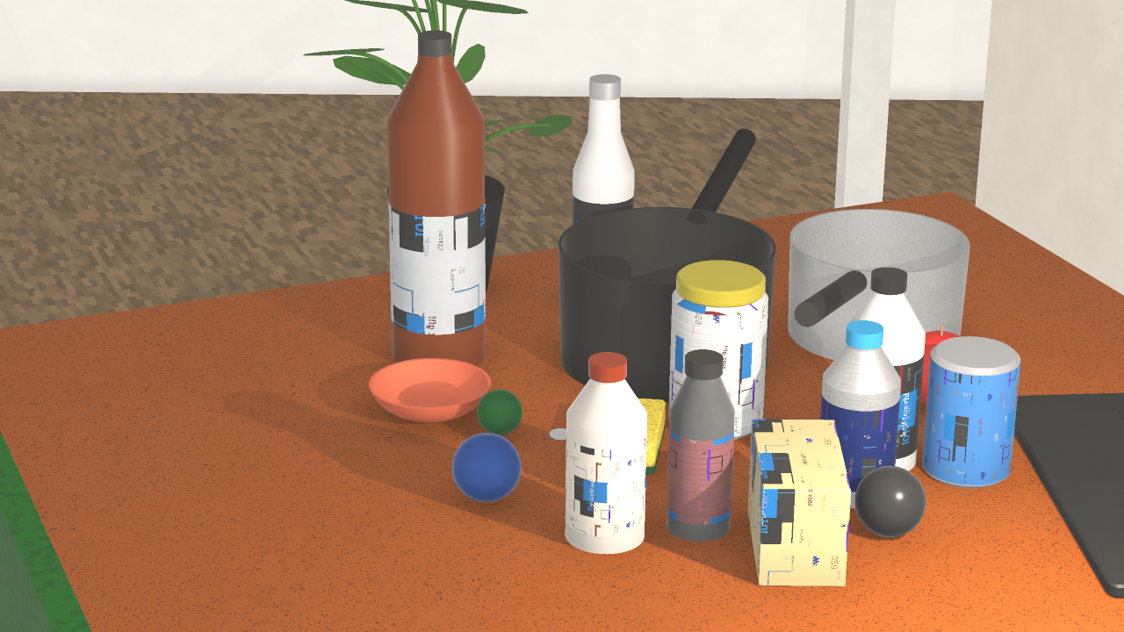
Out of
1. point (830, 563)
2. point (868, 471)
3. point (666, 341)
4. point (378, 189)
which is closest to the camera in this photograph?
point (830, 563)

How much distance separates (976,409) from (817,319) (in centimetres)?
16.2

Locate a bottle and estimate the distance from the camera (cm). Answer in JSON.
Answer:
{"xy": [606, 461], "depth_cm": 182.3}

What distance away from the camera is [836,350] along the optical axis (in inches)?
86.66

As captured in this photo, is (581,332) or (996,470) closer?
(996,470)

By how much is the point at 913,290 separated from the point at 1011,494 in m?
0.276

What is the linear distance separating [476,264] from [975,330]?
1.634 feet

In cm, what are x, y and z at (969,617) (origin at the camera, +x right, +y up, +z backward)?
(30.6, -22.7, -176.9)

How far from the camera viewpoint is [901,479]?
6.102 ft

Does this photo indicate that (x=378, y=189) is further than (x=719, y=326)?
Yes

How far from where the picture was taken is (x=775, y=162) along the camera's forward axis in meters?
4.667

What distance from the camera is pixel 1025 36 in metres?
3.839

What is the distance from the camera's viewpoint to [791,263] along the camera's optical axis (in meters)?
2.230

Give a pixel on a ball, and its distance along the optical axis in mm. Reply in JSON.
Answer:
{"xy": [500, 412], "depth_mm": 2029}

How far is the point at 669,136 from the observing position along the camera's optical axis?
4.813 metres

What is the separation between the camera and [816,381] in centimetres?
216.2

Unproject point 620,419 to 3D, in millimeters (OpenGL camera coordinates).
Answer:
(45, -80, -1817)

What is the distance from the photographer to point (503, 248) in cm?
422.1

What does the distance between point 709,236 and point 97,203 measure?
240.2cm
